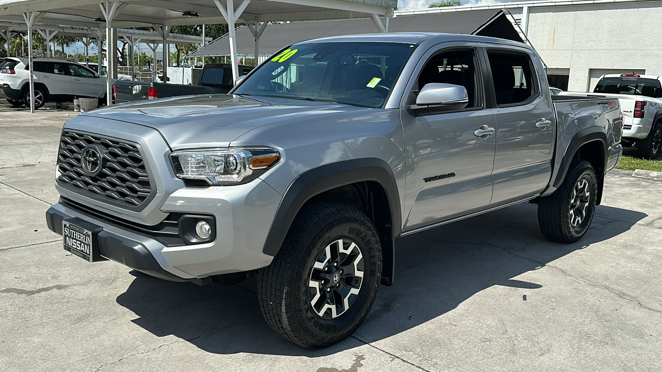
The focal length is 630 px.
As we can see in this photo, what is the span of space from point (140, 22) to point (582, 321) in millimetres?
20374

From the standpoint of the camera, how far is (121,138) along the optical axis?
3.43 m

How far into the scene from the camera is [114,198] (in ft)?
11.6

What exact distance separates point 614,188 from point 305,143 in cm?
755

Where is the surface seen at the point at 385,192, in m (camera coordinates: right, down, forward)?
(0.34, 0.04, 3.96)

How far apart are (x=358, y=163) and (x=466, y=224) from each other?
3600 mm

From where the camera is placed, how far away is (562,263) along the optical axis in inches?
221

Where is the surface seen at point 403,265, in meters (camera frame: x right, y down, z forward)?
(0.62, 0.68, 5.39)

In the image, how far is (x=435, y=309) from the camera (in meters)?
4.41

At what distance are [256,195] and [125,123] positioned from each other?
3.07 ft

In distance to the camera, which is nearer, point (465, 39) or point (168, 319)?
point (168, 319)

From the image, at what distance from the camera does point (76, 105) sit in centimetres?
1992

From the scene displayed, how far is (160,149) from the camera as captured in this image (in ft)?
10.7

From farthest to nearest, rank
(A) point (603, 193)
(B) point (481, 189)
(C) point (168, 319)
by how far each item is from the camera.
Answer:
1. (A) point (603, 193)
2. (B) point (481, 189)
3. (C) point (168, 319)

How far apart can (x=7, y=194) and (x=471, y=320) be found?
573 centimetres

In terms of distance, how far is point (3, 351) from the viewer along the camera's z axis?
3.49 meters

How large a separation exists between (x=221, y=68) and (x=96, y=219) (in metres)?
10.1

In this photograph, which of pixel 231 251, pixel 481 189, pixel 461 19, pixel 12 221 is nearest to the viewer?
pixel 231 251

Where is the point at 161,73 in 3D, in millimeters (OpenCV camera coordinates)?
(-11583, -7682, 42870)

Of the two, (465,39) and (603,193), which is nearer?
(465,39)

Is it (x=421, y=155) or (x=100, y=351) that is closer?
(x=100, y=351)

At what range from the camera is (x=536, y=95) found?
5.52 metres

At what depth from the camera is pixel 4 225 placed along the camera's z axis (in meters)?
5.99
